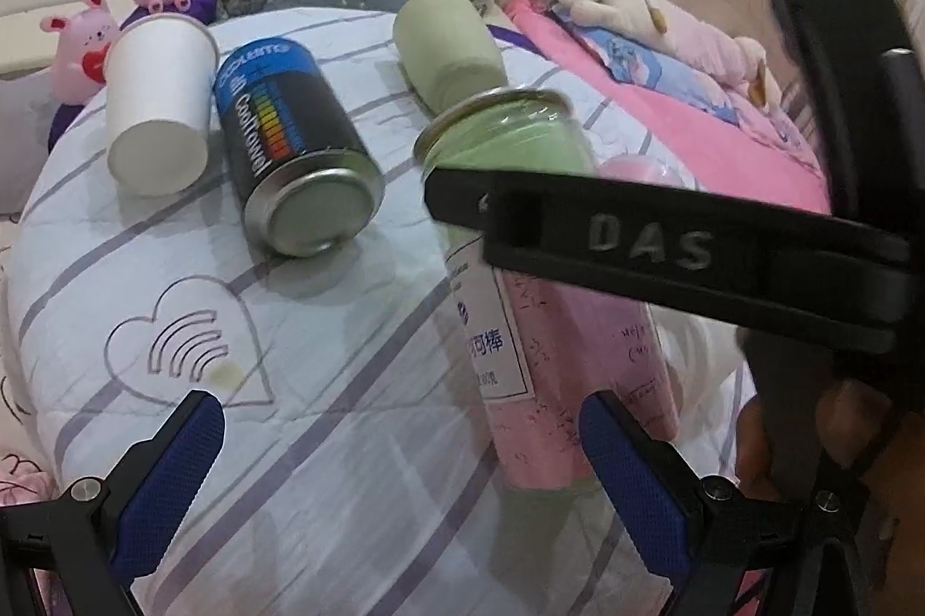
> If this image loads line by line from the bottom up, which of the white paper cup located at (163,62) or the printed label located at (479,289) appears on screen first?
The printed label.
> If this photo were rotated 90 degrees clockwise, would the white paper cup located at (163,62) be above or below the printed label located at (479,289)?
Above.
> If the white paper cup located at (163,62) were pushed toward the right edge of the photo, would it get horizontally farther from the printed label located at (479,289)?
No.
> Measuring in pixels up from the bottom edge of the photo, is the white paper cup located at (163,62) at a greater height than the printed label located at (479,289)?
Yes.
